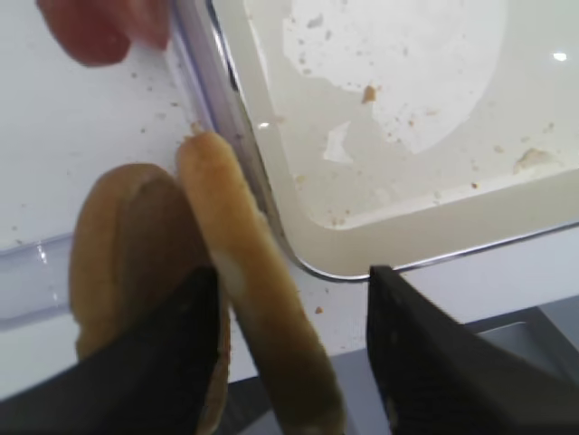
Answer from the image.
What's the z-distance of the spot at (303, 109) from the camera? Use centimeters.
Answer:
16.8cm.
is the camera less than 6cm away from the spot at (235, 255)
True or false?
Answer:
False.
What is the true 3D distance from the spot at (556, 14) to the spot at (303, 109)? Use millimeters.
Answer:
98mm.
